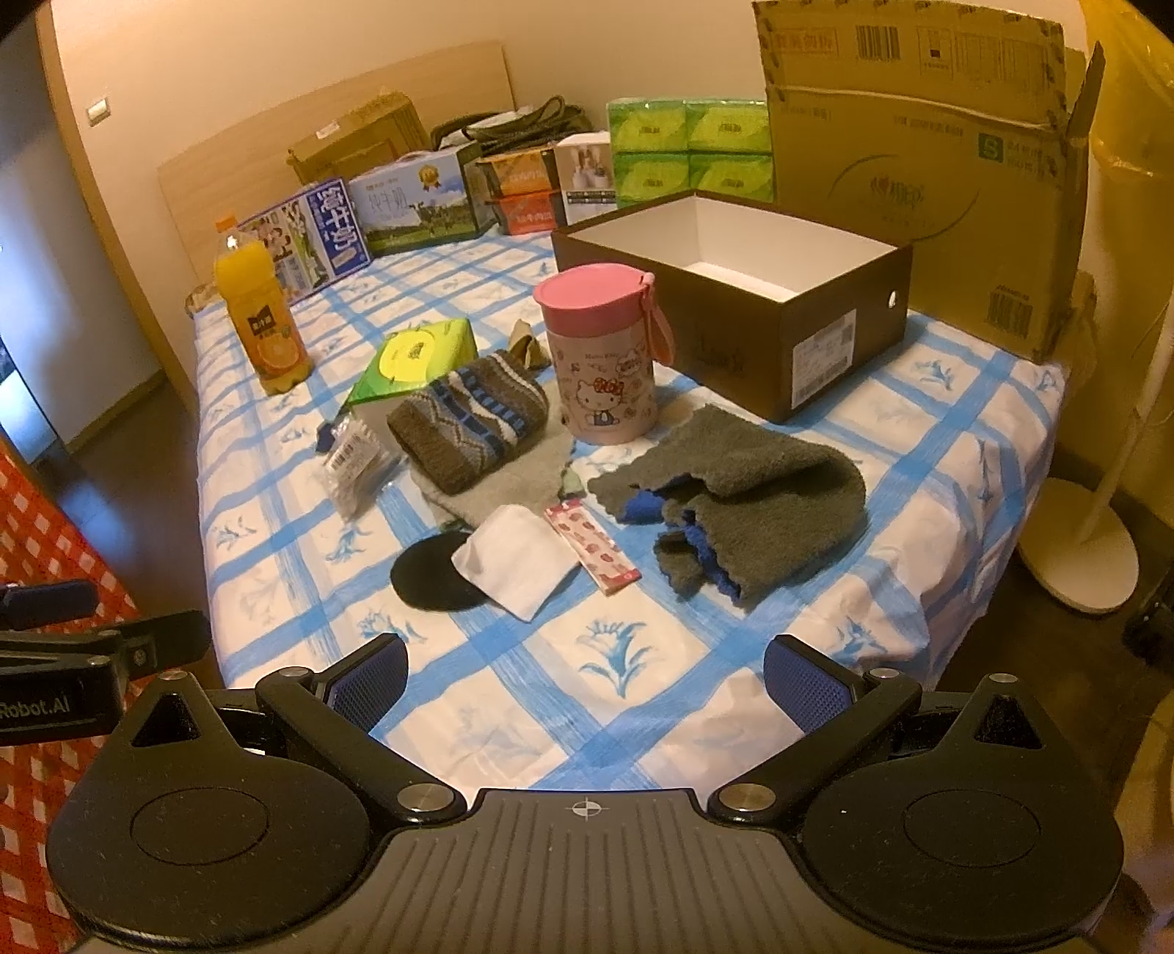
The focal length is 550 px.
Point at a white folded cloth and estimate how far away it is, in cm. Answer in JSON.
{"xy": [518, 562], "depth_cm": 38.9}
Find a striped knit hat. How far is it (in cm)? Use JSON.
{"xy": [470, 419], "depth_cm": 45.6}
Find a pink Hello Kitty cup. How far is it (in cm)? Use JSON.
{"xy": [602, 353], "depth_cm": 42.7}
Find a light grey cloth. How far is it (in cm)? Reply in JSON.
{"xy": [514, 474], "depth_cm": 44.9}
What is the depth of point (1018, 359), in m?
0.472
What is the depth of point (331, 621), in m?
0.396
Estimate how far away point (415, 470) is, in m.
0.458
